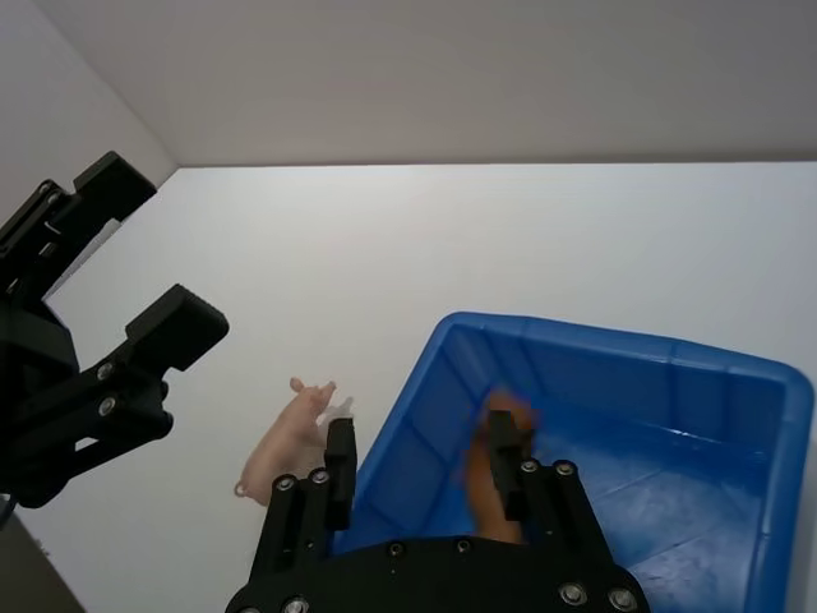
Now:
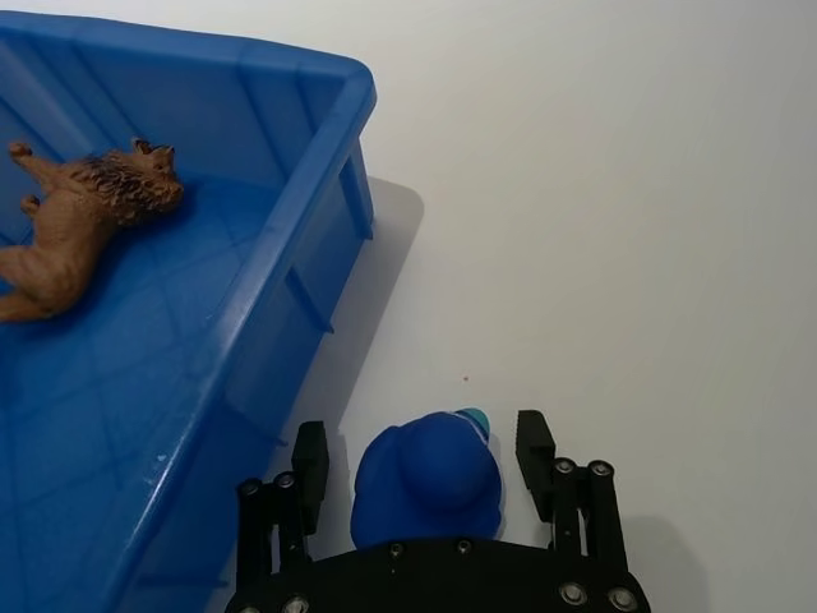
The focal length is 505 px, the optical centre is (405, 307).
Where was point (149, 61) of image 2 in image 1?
[584, 353]
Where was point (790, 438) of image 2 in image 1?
out of view
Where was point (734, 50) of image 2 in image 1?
out of view
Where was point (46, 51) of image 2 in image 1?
[494, 339]
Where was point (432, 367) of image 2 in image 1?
out of view
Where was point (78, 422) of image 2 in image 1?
out of view
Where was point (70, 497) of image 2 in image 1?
out of view
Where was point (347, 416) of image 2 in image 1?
out of view
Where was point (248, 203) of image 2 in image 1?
[637, 441]
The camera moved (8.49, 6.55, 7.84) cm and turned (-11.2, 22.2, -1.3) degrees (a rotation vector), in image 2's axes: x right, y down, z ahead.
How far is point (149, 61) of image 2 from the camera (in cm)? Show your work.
In image 1: (584, 353)
Lens distortion: small
Corrected for the turn = (584, 353) rotated by (11.2, -22.2, 1.3) degrees = (381, 255)
Disparity in x = 381 − 149 = 232 px
Pixels from centre = 381 − 405 = -24 px
Depth = (focal length × move right − pixels from centre × move ahead) ÷ disparity = (505 × 8.49 − (-24) × 7.84) ÷ 232 = (4287.45 − (-188.16)) ÷ 232 = 4475.61 ÷ 232 = 19.3 cm
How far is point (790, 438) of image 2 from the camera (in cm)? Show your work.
In image 1: out of view, so can't triangulate
Depth by eye ≈ 17.1 cm
